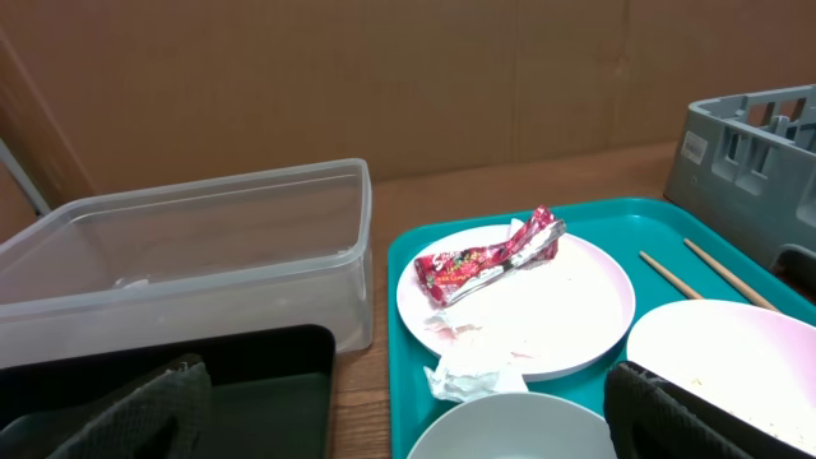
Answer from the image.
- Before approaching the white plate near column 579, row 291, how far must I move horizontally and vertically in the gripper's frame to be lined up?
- Right 142 mm / down 124 mm
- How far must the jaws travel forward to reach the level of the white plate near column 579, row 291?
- 216 mm
